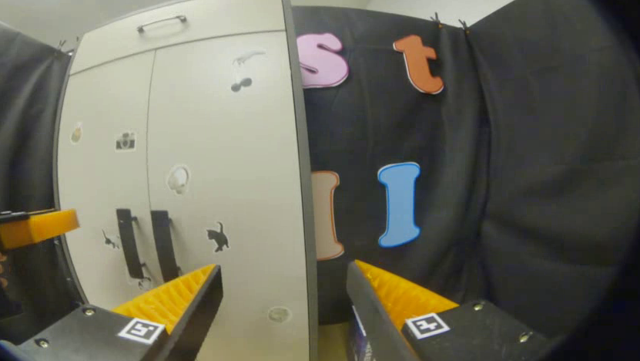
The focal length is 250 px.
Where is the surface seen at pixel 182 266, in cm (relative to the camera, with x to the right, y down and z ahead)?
(-22.5, 17.2, 34.4)

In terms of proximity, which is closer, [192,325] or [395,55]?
[192,325]

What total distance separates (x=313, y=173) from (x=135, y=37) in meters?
0.61

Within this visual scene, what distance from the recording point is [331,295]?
0.73m

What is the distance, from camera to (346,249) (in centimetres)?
73.2

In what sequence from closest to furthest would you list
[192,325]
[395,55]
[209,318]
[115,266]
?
[192,325] < [209,318] < [115,266] < [395,55]

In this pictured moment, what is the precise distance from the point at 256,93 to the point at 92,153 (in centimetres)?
34.7

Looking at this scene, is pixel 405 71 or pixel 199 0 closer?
pixel 199 0

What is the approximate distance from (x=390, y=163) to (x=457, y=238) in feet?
1.38

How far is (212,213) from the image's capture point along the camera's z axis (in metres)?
0.35

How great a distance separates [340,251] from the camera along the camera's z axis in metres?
0.73

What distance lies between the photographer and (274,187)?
0.36 m

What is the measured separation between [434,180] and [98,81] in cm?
96.5

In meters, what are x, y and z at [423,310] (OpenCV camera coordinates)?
(0.051, 0.068, 0.092)

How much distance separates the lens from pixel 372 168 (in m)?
0.72

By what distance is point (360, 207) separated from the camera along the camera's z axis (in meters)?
0.73

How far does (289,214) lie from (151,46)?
0.45 metres

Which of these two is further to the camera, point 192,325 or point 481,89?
point 481,89

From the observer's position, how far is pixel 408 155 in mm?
730

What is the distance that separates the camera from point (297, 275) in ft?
1.22

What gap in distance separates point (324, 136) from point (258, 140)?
368 millimetres

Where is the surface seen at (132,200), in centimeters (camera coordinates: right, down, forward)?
(-31.7, 4.7, 32.6)

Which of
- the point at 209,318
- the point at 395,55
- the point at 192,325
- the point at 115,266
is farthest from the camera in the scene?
the point at 395,55
